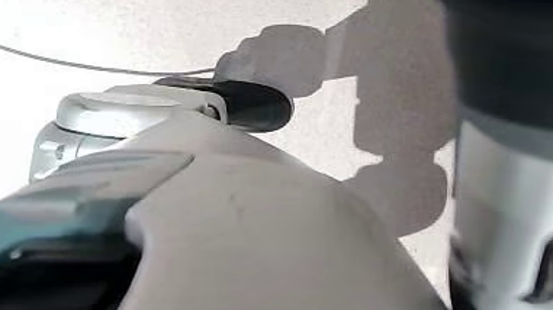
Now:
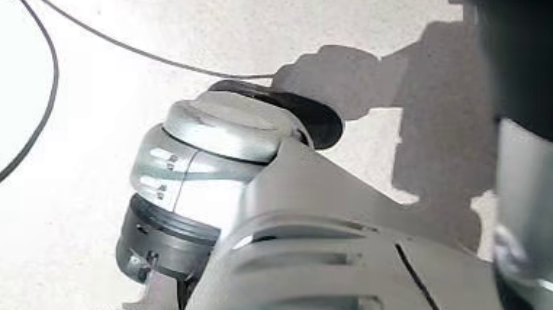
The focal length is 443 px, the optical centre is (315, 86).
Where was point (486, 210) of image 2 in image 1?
[450, 157]
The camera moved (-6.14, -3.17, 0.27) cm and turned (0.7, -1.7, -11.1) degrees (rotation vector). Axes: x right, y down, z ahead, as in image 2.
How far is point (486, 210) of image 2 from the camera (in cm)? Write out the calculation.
Match in image 1: (450, 157)
Lens distortion: small
Without the rotation = (450, 157) rotated by (-0.7, 1.7, 11.1) degrees = (448, 189)
Parallax in x = 448 - 486 = -38 px
Pixels from centre = 448 - 315 = 133 px
Depth = (focal length * move right - pixels from centre * move ahead) / parallax = (443 * (-6.14) - 133 * 0.27) / (-38) = (-2720.02 - 35.91) / (-38) = -2755.93 / (-38) = 72.5 cm
